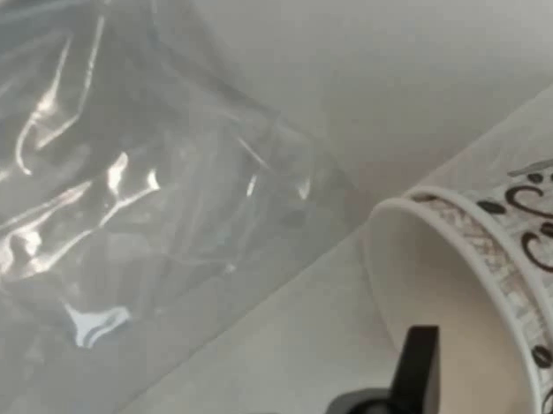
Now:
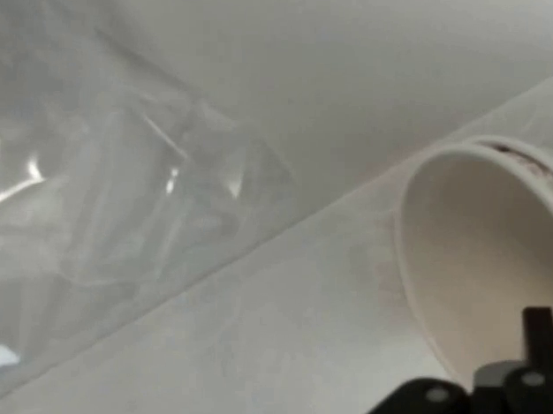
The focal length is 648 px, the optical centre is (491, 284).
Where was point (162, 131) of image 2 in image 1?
[246, 145]
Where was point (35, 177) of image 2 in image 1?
[153, 186]
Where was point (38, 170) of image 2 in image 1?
[155, 181]
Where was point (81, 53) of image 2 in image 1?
[187, 86]
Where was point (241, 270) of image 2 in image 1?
[309, 259]
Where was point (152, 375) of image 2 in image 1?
[237, 344]
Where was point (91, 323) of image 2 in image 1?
[191, 299]
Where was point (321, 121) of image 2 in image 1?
[375, 134]
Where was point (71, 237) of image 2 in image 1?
[178, 231]
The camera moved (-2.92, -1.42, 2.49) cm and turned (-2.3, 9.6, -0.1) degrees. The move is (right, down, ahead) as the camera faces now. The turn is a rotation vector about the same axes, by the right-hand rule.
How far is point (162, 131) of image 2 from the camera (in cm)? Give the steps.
Match in image 1: (246, 145)
Lens distortion: small
Corrected for the turn = (246, 145) rotated by (2.3, -9.6, 0.1) degrees = (109, 104)
Disparity in x = 109 - 162 = -53 px
Pixels from centre = 109 - 491 = -382 px
Depth = (focal length · move right - pixels from centre · move ahead) / disparity = (648 · (-2.92) - (-382) · 2.49) / (-53) = (-1892.16 - (-951.18)) / (-53) = -940.98 / (-53) = 17.8 cm
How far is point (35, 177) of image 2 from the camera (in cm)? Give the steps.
Match in image 1: (153, 186)
Lens distortion: small
Corrected for the turn = (153, 186) rotated by (2.3, -9.6, 0.1) degrees = (-3, 146)
Disparity in x = -3 - 35 = -38 px
Pixels from centre = -3 - 491 = -494 px
Depth = (focal length · move right - pixels from centre · move ahead) / disparity = (648 · (-2.92) - (-494) · 2.49) / (-38) = (-1892.16 - (-1230.06)) / (-38) = -662.1 / (-38) = 17.4 cm
